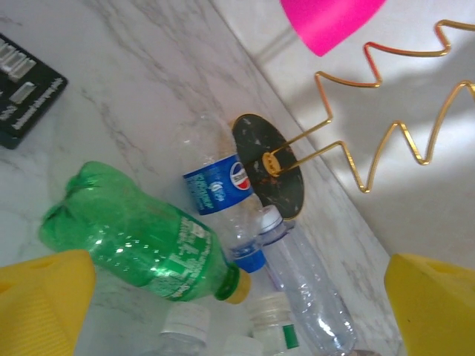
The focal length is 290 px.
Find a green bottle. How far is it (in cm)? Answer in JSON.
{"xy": [141, 241], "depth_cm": 17.6}
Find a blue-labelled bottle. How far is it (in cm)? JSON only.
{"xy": [223, 189], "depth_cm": 25.6}
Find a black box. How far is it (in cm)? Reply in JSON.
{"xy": [26, 89], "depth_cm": 19.8}
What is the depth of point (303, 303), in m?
0.312
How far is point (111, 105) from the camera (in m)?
0.266
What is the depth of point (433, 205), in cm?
55.2
